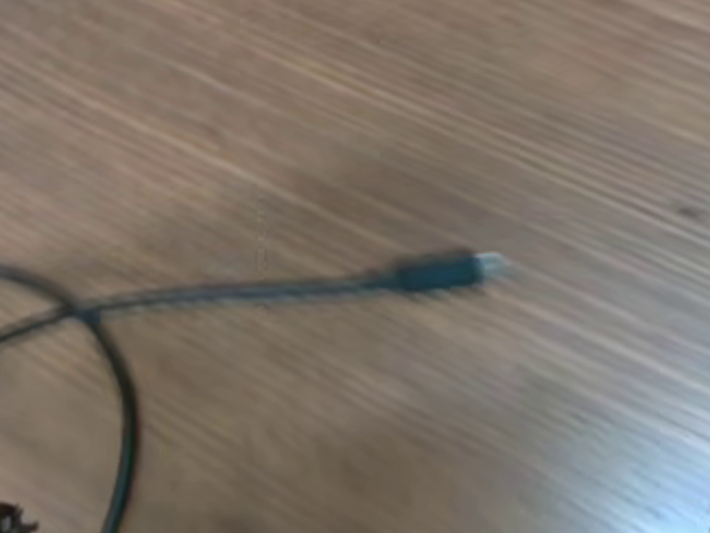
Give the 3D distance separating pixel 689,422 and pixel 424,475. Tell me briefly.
7.7 centimeters
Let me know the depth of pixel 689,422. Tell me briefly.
19.6 centimeters, roughly.
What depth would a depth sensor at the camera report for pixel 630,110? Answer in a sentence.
Its depth is about 22.3 centimeters.
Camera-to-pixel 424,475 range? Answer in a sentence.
Its depth is about 20.3 centimeters.
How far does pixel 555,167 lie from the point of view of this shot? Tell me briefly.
22.2 centimeters, roughly.
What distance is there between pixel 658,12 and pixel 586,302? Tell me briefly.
Straight line: 10.1 centimeters.
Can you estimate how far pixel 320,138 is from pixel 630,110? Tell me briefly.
9.9 centimeters
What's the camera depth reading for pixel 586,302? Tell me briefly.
20.9 centimeters or so.
